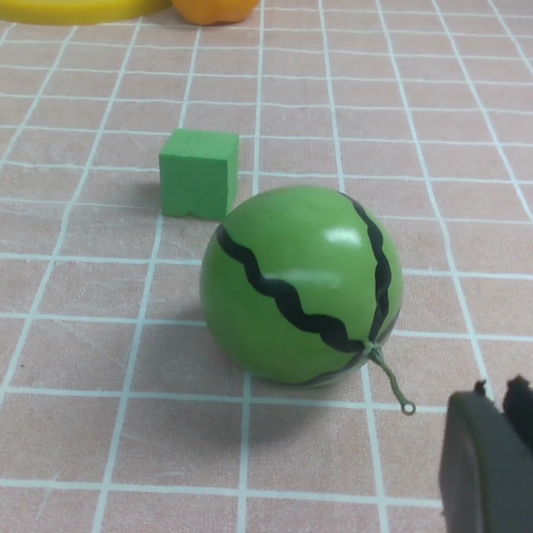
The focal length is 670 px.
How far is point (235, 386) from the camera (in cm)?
27.5
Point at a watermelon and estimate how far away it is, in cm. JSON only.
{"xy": [300, 284], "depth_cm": 22.2}
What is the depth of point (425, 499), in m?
0.240
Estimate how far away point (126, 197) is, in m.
0.369
